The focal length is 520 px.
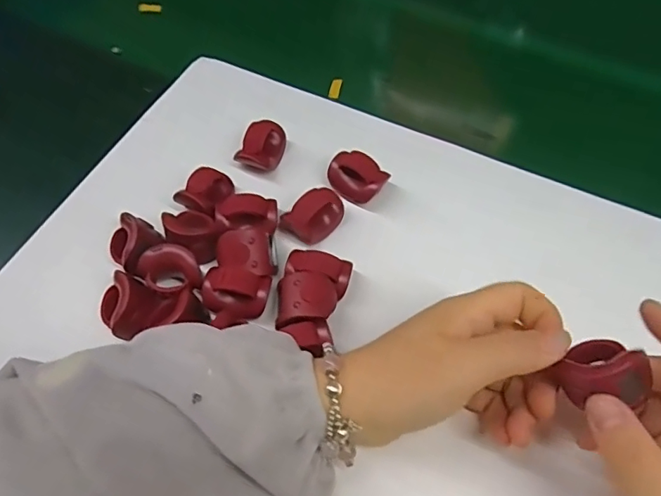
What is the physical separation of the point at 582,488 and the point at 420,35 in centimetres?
142.2

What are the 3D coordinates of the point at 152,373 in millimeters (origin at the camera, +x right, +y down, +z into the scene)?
(-83, 58, 239)

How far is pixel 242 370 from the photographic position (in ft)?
0.778

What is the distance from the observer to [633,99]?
1.321m

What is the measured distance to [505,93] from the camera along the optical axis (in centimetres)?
149.3

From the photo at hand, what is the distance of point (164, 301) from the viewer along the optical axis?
0.321 metres

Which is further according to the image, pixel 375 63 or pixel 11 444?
pixel 375 63

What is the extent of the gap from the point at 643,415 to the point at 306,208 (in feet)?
0.719

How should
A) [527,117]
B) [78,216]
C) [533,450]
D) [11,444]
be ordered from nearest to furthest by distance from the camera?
[11,444] → [533,450] → [78,216] → [527,117]

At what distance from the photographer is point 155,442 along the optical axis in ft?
0.719

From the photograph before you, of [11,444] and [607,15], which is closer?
[11,444]

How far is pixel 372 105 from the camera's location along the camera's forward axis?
1618 millimetres

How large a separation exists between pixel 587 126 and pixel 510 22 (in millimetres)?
346

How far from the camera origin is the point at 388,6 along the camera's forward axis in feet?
4.789

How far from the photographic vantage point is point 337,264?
0.325 m

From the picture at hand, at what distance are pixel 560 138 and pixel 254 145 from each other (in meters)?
1.322

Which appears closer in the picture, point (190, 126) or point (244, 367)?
point (244, 367)

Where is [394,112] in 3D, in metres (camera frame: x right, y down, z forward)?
(0.196, -0.418, 1.620)

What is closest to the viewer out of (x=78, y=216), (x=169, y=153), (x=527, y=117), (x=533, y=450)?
(x=533, y=450)

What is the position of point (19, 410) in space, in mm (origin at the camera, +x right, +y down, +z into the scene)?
(-138, 72, 226)

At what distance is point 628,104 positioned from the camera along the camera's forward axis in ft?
4.380

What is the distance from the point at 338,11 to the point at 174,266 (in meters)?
1.404

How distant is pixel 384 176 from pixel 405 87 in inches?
51.25
